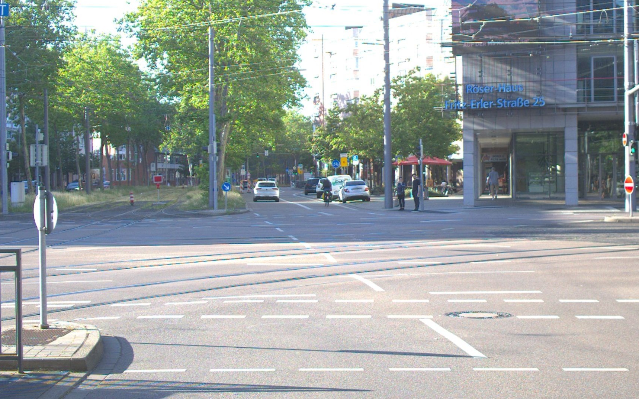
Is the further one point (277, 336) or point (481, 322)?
point (481, 322)

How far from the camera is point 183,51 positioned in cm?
6832

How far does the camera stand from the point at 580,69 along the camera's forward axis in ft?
205

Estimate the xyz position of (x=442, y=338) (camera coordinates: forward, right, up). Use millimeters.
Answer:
(12365, 1190, -1344)

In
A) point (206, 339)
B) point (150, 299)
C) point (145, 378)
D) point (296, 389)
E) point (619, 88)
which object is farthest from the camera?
point (619, 88)

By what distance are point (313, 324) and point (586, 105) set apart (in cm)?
5010

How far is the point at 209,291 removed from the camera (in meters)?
18.1

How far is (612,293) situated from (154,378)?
8.78m

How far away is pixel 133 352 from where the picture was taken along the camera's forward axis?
37.4ft

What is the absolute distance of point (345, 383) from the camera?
31.7 ft

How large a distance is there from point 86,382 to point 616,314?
7.13 m

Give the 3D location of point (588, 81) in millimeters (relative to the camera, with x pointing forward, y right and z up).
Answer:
(62480, 13195, 5769)

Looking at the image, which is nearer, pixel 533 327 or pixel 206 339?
pixel 206 339

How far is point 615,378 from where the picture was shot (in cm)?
1004

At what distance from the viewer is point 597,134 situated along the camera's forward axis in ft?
222

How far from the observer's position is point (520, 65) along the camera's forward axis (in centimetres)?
6372

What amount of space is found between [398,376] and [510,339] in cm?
271

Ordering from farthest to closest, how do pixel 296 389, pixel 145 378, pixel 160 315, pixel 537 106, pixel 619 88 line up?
pixel 537 106 > pixel 619 88 > pixel 160 315 > pixel 145 378 > pixel 296 389

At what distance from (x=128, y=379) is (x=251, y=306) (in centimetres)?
566

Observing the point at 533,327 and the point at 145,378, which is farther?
the point at 533,327

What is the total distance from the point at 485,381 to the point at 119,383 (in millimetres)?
2800

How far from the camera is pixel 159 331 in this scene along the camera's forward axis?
1297cm

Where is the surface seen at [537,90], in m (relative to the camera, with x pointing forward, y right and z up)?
(63.25, 10.84, 5.40)
